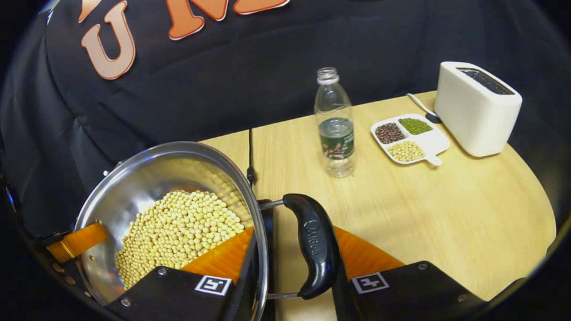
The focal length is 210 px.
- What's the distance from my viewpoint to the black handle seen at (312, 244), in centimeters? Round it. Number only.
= 10
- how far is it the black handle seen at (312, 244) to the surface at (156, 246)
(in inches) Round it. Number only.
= 7
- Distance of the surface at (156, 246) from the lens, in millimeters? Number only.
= 171
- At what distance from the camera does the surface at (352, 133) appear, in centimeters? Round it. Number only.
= 31
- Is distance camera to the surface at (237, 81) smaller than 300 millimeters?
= No
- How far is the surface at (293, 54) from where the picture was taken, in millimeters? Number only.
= 492
